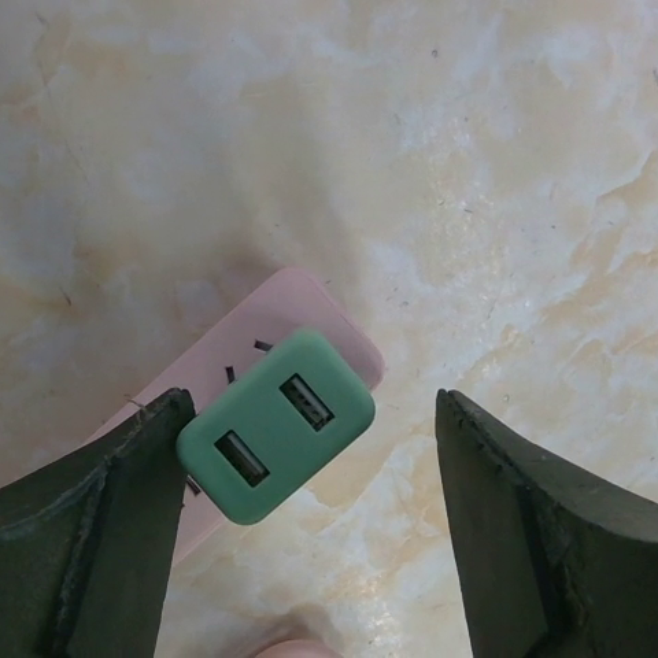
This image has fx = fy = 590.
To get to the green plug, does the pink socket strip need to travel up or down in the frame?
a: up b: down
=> b
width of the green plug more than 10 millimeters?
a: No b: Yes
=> b
